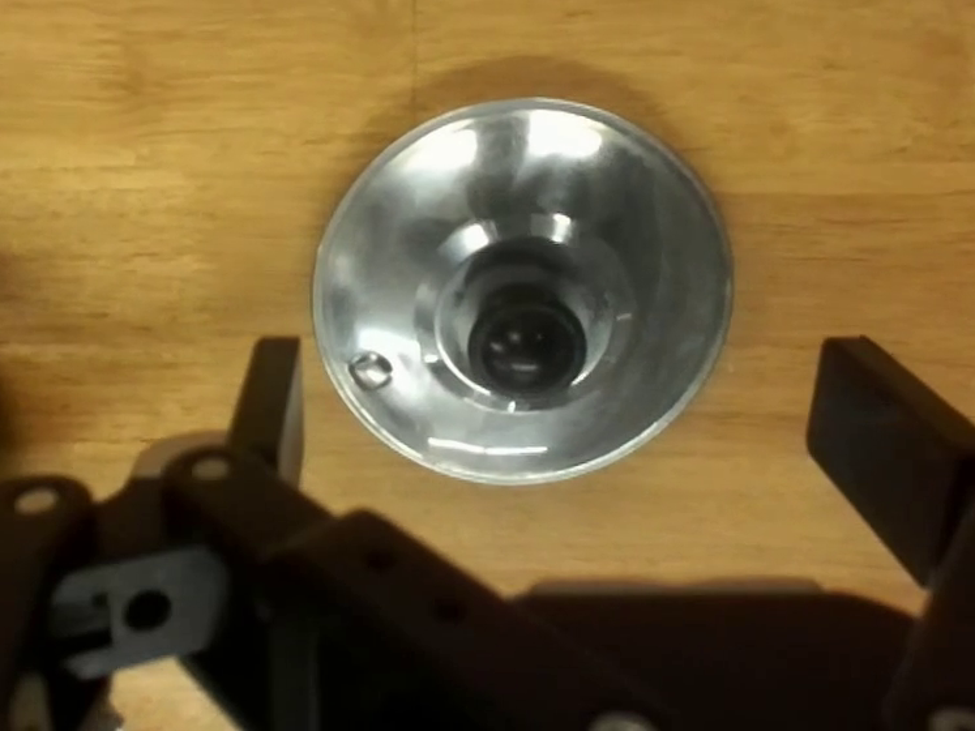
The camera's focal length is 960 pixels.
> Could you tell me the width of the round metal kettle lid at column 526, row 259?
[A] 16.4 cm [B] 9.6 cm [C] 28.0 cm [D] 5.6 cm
B
